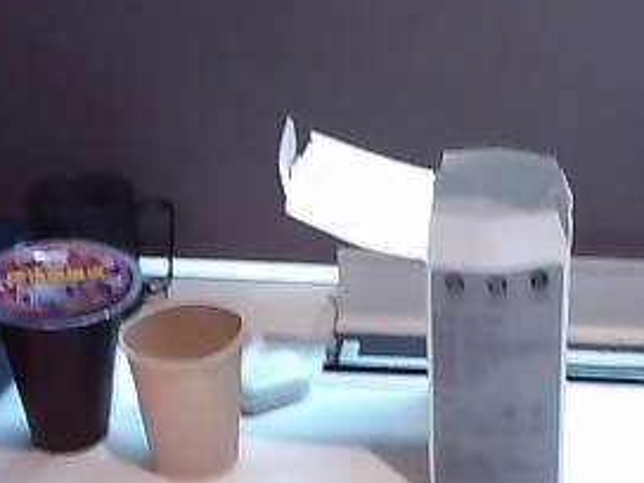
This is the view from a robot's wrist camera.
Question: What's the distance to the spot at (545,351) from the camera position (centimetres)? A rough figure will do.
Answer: 58 centimetres

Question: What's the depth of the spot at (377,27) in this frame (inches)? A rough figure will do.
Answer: 31 inches

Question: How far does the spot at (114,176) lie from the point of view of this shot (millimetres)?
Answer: 874 millimetres

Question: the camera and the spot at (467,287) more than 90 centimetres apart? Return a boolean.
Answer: false

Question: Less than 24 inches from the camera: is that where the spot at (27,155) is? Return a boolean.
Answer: false

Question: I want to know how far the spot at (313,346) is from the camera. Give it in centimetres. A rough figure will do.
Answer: 81 centimetres

